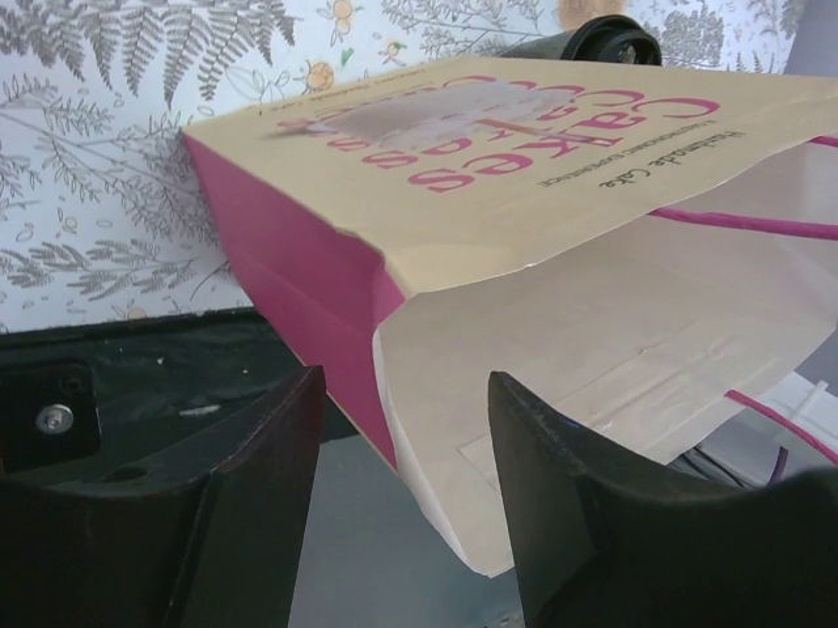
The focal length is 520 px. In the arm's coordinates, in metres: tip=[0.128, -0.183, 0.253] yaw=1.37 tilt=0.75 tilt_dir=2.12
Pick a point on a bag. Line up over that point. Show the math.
Bag: at (437, 225)
Where the gripper would land: (348, 339)
Error right in the image: about 0.014 m
Error up in the image: about 0.043 m
Image right, in the arm's axes = (cos(yaw), sin(yaw)) = (cos(1.37), sin(1.37)) = (0.199, 0.980)
Image up, in the arm's axes = (-sin(yaw), cos(yaw)) = (-0.980, 0.199)
Move = error right * image right + error up * image up = 0.014 * (0.199, 0.980) + 0.043 * (-0.980, 0.199) = (-0.039, 0.022) m
Goal = tip + move = (0.128, -0.183) + (-0.039, 0.022) = (0.089, -0.161) m
Distance to move = sqrt((-0.039)^2 + 0.022^2) = 0.045 m
Lined up before moving (within 0.02 m)? 0.045 >= 0.02, so no
